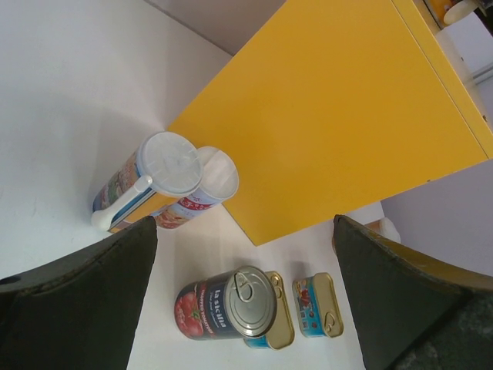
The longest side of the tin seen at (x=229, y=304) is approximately 12.7cm.
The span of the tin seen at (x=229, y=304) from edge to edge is 6.6cm.
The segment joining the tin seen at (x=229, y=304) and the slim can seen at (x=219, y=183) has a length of 13.0cm.
